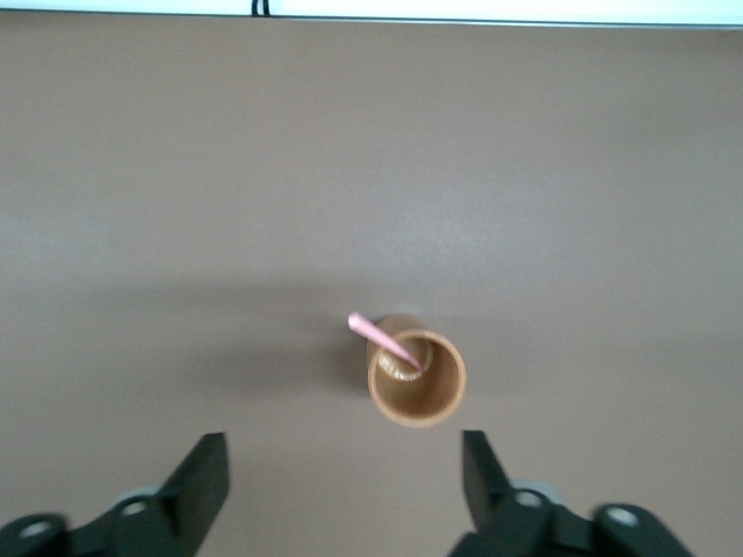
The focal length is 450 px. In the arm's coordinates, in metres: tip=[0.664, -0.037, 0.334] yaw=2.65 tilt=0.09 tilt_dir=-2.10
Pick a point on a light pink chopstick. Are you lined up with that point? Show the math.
Light pink chopstick: at (360, 324)
Spot straight below the gripper: (361, 326)
Error right in the picture ≈ 0.003 m
Error up in the picture ≈ 0.024 m
Picture right, in the arm's axes = (cos(yaw), sin(yaw)) = (cos(2.65), sin(2.65)) = (-0.882, 0.472)
Picture up, in the arm's axes = (-sin(yaw), cos(yaw)) = (-0.472, -0.882)
Move = error right × picture right + error up × picture up = 0.003 × (-0.882, 0.472) + 0.024 × (-0.472, -0.882) = (-0.014, -0.020) m
Goal = tip + move = (0.664, -0.037) + (-0.014, -0.020) = (0.650, -0.057) m
Length of the move = √((-0.014)² + (-0.020)²) = 0.024 m
Lined up (within 0.02 m)? 0.024 ≥ 0.02, so no
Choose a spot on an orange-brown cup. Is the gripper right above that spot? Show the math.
Orange-brown cup: at (413, 399)
Spot straight below the gripper: (361, 326)
Error right in the picture ≈ 0.051 m
Error up in the picture ≈ -0.065 m
Picture right, in the arm's axes = (cos(yaw), sin(yaw)) = (cos(2.65), sin(2.65)) = (-0.882, 0.472)
Picture up, in the arm's axes = (-sin(yaw), cos(yaw)) = (-0.472, -0.882)
Move = error right × picture right + error up × picture up = 0.051 × (-0.882, 0.472) + (-0.065) × (-0.472, -0.882) = (-0.014, 0.081) m
Goal = tip + move = (0.664, -0.037) + (-0.014, 0.081) = (0.650, 0.044) m
Length of the move = √((-0.014)² + 0.081²) = 0.082 m
Lined up (within 0.02 m)? 0.082 ≥ 0.02, so no
